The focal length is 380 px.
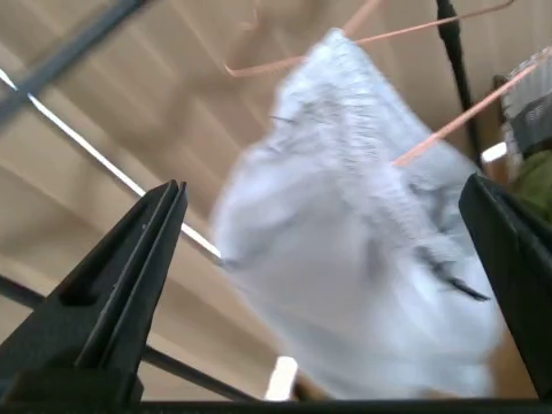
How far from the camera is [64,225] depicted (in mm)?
719

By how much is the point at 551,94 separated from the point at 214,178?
1035 mm

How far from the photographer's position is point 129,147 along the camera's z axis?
2.330 feet

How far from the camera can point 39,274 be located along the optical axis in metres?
0.694

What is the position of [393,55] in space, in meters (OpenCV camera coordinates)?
(0.292, -0.374, 0.908)

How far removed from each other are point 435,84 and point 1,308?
111.6 cm

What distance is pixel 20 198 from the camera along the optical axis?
0.657 metres

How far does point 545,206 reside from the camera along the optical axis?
28.69 inches

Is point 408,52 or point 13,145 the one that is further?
point 408,52

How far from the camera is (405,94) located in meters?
0.984

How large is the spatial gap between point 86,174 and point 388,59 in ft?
2.357

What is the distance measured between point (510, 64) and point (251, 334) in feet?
3.832

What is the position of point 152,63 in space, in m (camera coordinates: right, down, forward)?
(-0.216, -0.252, 0.670)

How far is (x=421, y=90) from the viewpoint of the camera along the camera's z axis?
0.998 metres

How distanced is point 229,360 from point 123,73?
32.85 inches

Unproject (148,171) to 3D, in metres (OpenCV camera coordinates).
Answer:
(-0.240, -0.067, 0.727)

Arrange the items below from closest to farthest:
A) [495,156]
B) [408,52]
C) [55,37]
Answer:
[55,37] → [408,52] → [495,156]

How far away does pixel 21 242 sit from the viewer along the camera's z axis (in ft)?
2.195

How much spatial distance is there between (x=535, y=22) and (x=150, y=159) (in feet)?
3.994

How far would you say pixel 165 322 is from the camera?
91.4 cm

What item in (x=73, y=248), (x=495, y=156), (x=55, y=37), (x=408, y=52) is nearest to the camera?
(x=55, y=37)

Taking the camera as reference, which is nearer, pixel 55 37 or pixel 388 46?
pixel 55 37

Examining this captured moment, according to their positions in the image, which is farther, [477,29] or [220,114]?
[477,29]
